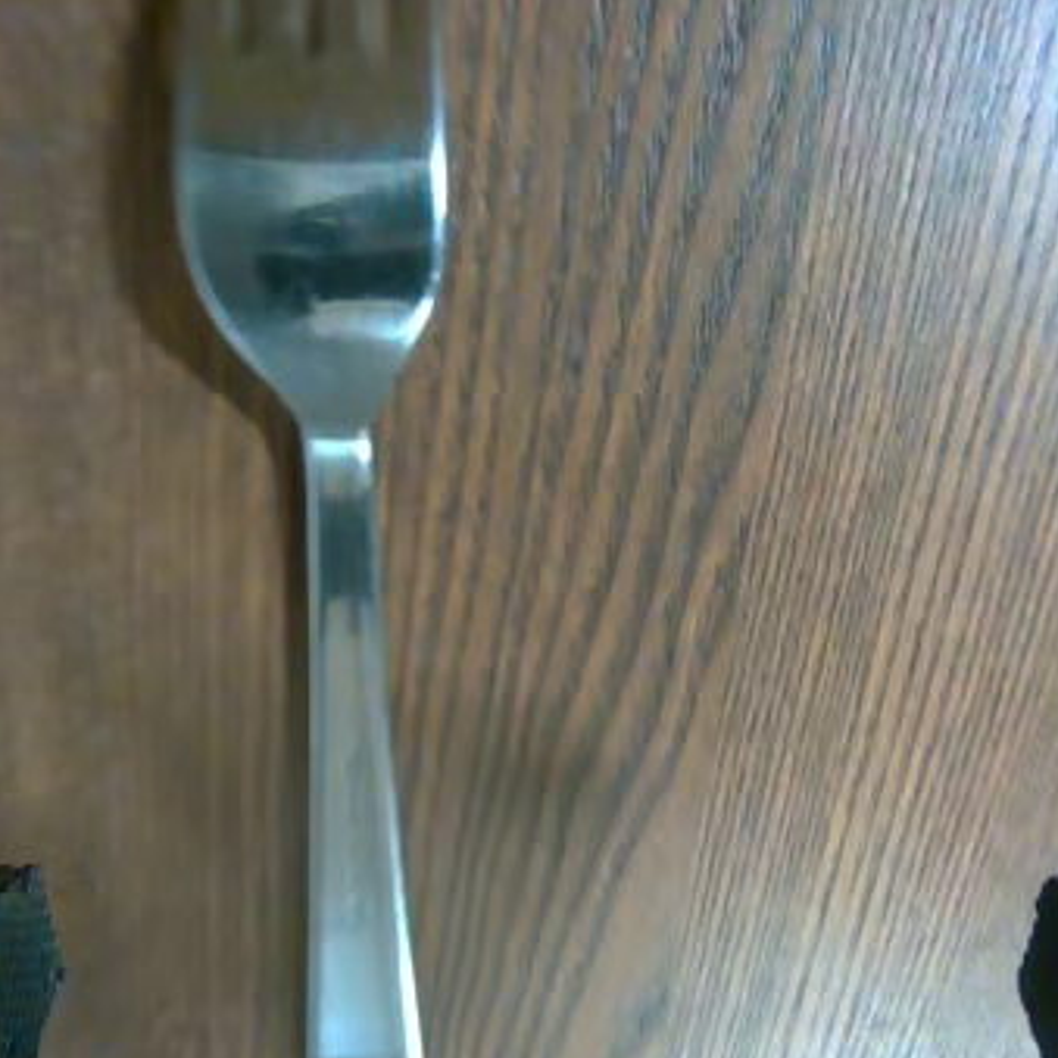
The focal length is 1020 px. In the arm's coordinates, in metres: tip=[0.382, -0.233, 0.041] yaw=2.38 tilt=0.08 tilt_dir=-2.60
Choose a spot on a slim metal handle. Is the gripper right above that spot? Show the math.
Slim metal handle: at (363, 1028)
Where the gripper would land: (524, 686)
Error right in the picture ~ -0.025 m
Error up in the picture ~ -0.061 m
Picture right, in the arm's axes = (cos(yaw), sin(yaw)) = (cos(2.38), sin(2.38)) = (-0.724, 0.690)
Picture up, in the arm's axes = (-sin(yaw), cos(yaw)) = (-0.690, -0.724)
Move = error right * picture right + error up * picture up = -0.025 * (-0.724, 0.690) + (-0.061) * (-0.690, -0.724) = (0.060, 0.027) m
New position = tip + move = (0.382, -0.233) + (0.060, 0.027) = (0.442, -0.206) m
Distance to move = sqrt(0.060**2 + 0.027**2) = 0.066 m
Lined up (within 0.02 m)? 0.066 >= 0.02, so no
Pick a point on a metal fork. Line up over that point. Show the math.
Metal fork: at (307, 82)
Where the gripper would land: (524, 686)
Error right in the picture ~ -0.022 m
Error up in the picture ~ 0.076 m
Picture right, in the arm's axes = (cos(yaw), sin(yaw)) = (cos(2.38), sin(2.38)) = (-0.724, 0.690)
Picture up, in the arm's axes = (-sin(yaw), cos(yaw)) = (-0.690, -0.724)
Move = error right * picture right + error up * picture up = -0.022 * (-0.724, 0.690) + 0.076 * (-0.690, -0.724) = (-0.037, -0.070) m
New position = tip + move = (0.382, -0.233) + (-0.037, -0.070) = (0.345, -0.303) m
Distance to move = sqrt((-0.037)**2 + (-0.070)**2) = 0.079 m
Already lined up (within 0.02 m)? 0.079 >= 0.02, so no
